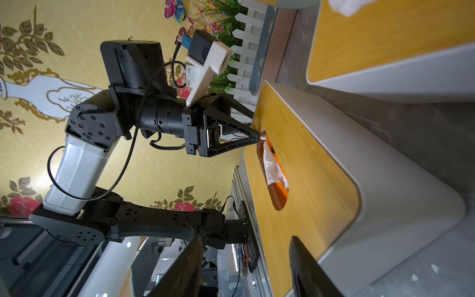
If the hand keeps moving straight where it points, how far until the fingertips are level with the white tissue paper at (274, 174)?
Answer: 8.3 cm
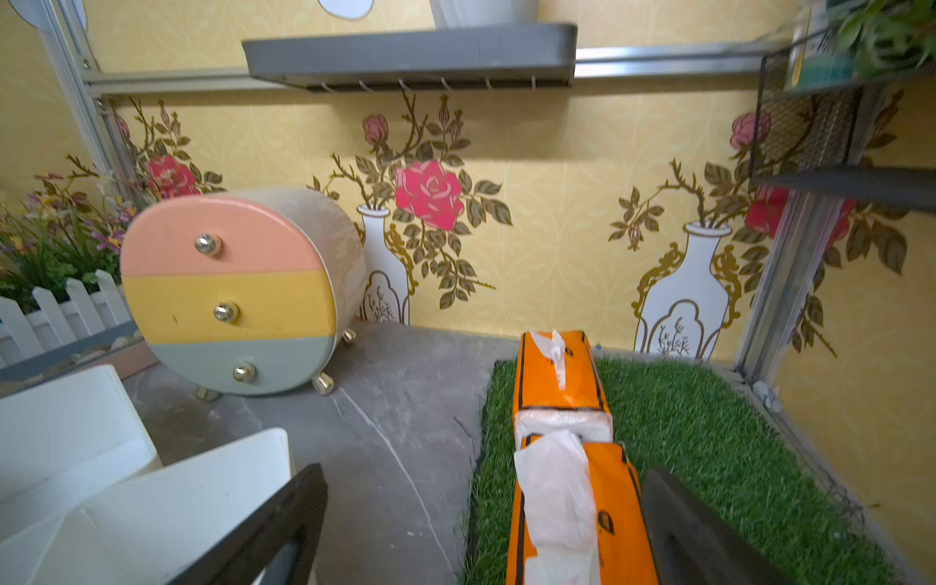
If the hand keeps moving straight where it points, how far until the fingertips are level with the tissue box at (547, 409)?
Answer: 17.6 cm
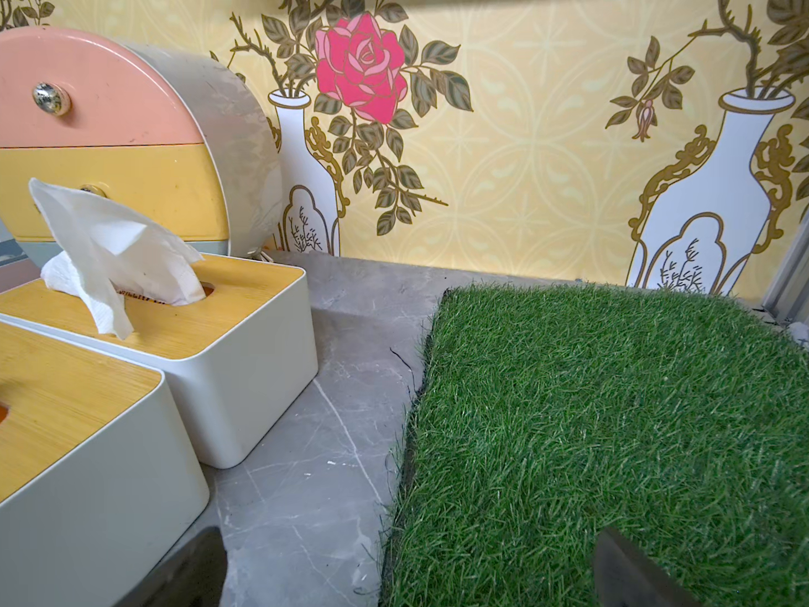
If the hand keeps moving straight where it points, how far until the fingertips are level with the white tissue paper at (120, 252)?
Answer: 15.3 cm
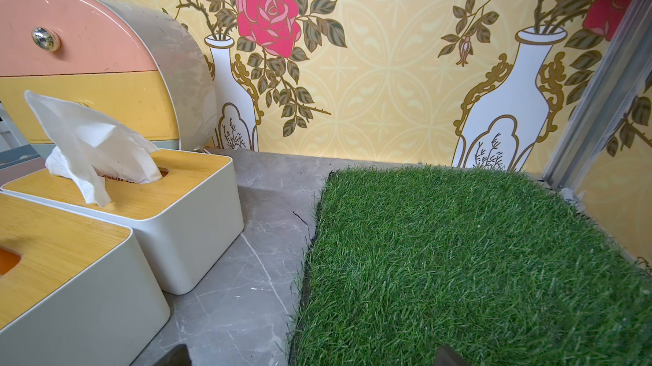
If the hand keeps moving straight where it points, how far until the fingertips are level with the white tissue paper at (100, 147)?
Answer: 15.3 cm
